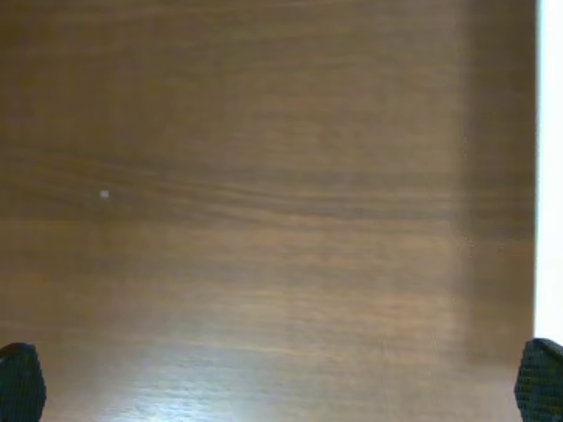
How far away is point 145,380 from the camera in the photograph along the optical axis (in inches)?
17.03

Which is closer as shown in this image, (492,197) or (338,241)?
(492,197)

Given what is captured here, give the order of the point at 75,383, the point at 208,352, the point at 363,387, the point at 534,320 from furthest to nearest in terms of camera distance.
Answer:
the point at 75,383 > the point at 208,352 > the point at 363,387 > the point at 534,320

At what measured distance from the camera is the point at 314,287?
0.393m

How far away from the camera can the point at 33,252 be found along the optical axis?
0.453 m

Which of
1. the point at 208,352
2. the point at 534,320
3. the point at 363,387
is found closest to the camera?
the point at 534,320

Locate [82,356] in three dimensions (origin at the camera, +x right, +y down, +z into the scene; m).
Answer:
(-0.174, 0.127, 0.446)

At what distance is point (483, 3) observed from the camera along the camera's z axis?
1.152 feet

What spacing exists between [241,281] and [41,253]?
0.617 ft

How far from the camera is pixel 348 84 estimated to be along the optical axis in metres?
0.377

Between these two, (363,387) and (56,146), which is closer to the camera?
(363,387)

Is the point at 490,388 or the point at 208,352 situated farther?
the point at 208,352

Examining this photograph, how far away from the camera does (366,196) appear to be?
1.243 ft

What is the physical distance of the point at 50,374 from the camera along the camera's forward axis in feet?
1.495

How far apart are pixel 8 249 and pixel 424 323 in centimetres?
36.7

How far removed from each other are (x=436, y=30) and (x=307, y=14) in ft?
0.318

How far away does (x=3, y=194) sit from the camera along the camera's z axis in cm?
45.7

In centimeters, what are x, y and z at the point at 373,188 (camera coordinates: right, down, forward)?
(6.9, -1.7, 37.7)

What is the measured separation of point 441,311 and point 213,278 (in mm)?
178

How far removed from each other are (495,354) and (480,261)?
0.068 metres

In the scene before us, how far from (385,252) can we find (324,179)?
7.1 cm

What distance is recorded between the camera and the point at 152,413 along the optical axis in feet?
1.419

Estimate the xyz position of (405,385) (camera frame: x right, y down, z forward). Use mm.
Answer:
(93, 130, 380)
